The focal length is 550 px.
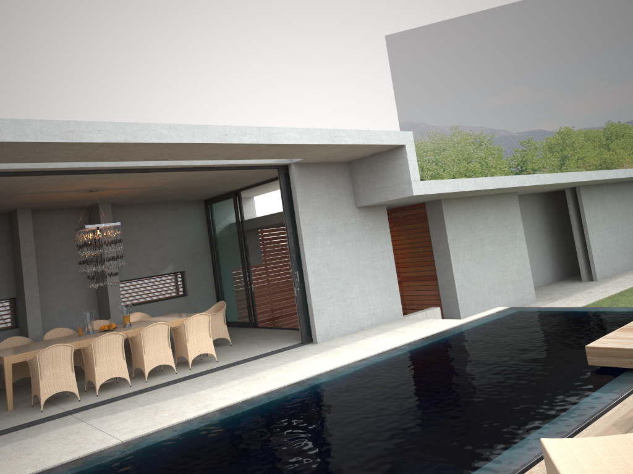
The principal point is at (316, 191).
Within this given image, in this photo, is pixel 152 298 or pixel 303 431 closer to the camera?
pixel 303 431

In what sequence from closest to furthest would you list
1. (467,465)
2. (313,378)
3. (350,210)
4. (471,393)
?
(467,465), (471,393), (313,378), (350,210)

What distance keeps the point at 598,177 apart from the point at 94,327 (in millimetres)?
12847

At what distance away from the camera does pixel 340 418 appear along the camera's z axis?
550 cm

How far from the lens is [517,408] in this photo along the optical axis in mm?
5055

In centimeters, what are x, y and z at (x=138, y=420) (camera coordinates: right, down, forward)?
(-209, 271, 644)

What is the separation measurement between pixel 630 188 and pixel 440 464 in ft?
61.4

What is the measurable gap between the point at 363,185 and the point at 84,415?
6.08 metres

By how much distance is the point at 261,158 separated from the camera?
29.5 feet

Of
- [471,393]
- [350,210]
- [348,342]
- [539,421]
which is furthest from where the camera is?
[350,210]

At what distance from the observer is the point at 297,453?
4737 millimetres

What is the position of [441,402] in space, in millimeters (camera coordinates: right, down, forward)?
(1262, 2147, 5536)

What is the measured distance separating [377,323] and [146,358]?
4397 mm

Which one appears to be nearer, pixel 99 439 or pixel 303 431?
pixel 303 431

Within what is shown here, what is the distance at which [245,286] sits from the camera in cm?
1282

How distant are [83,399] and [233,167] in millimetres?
4194

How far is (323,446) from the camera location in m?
4.80

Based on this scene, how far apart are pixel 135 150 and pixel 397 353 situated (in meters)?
4.68

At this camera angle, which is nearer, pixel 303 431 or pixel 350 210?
pixel 303 431

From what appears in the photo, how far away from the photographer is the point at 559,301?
1399cm

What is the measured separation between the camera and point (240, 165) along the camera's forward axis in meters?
9.43

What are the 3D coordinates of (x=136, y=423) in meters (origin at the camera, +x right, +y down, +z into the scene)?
(-2.08, 2.69, 6.32)

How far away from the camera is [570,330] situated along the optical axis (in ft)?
25.9
